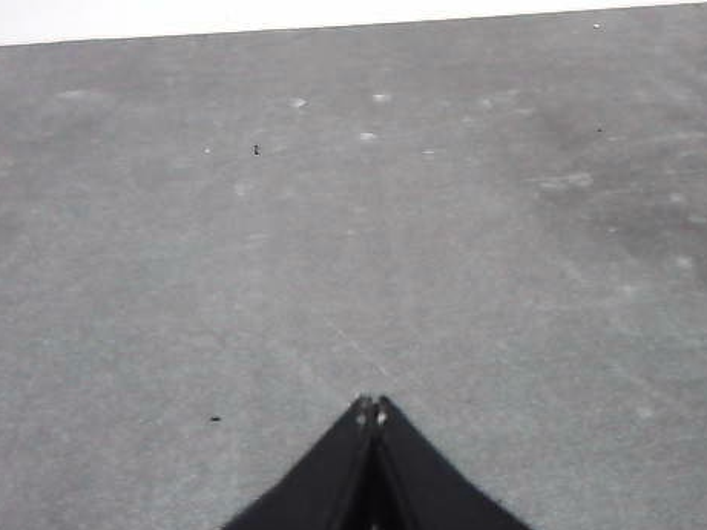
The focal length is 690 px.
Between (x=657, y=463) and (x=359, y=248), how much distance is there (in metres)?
0.181

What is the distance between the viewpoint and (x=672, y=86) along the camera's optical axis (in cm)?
52.9

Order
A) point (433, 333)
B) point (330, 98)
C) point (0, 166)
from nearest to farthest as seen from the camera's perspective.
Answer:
point (433, 333) < point (0, 166) < point (330, 98)

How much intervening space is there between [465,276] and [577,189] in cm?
11.2

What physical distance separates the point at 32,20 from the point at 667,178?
59.4 centimetres

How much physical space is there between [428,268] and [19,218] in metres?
0.243

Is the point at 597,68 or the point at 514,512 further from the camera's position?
the point at 597,68

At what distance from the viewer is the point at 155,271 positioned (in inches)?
14.24

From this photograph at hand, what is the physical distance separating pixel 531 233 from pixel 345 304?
4.48 inches

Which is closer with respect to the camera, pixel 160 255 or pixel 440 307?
pixel 440 307

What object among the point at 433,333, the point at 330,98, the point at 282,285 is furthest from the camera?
the point at 330,98

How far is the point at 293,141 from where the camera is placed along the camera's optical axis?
1.584ft

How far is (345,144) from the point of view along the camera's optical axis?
0.476 meters

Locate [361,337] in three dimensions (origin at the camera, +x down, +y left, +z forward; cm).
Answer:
(3.3, -0.3, 31.1)

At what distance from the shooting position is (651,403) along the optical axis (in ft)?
0.885

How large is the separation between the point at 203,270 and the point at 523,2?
1.644 ft

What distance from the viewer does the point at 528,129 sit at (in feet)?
1.575

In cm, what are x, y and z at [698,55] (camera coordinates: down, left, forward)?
(-17.4, -28.6, 57.8)

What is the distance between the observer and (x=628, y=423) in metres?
0.262

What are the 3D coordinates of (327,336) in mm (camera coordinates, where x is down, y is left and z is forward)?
(32, 12, 314)

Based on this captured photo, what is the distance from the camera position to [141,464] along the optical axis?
260 millimetres

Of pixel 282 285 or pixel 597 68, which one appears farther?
pixel 597 68

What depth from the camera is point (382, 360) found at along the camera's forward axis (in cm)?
29.8
